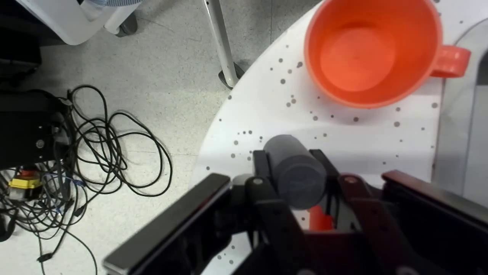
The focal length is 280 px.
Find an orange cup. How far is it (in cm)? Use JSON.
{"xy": [362, 53], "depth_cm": 16.4}
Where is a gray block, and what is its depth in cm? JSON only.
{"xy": [301, 180], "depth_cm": 13.2}
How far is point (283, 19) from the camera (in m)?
0.696
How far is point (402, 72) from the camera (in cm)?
14.8
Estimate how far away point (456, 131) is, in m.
0.159
